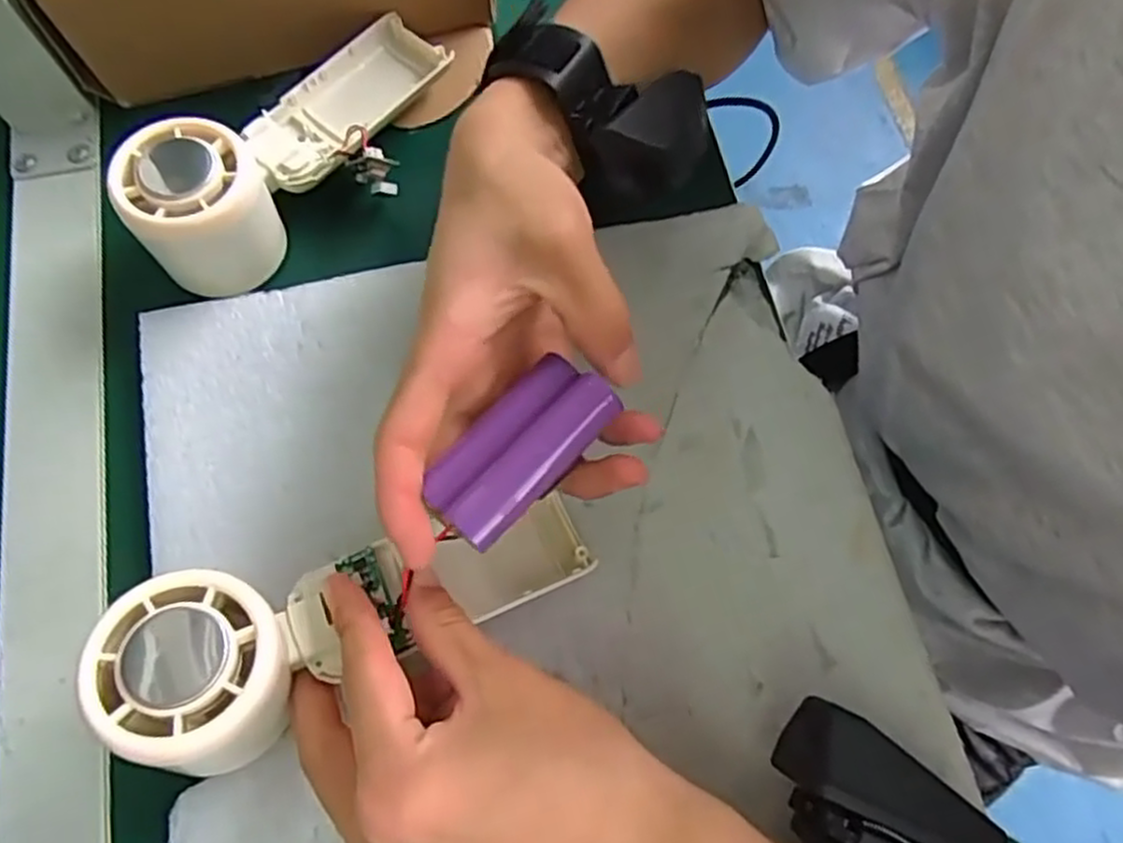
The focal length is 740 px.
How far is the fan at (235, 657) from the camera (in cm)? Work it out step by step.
Edges: (104, 745), (557, 494)
Physical size: about 17.6 cm
Size in the image = sqrt((557 - 104)^2 + (745 - 494)^2) = 518 px
Depth = focal length * physical size / size in the image = 740 * 17.6 / 518 = 25.1 cm
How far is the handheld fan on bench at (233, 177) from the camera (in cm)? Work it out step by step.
Edges: (397, 13), (173, 279)
Physical size: about 15.2 cm
Size in the image = sqrt((397 - 173)^2 + (279 - 13)^2) = 348 px
Depth = focal length * physical size / size in the image = 740 * 15.2 / 348 = 32.3 cm
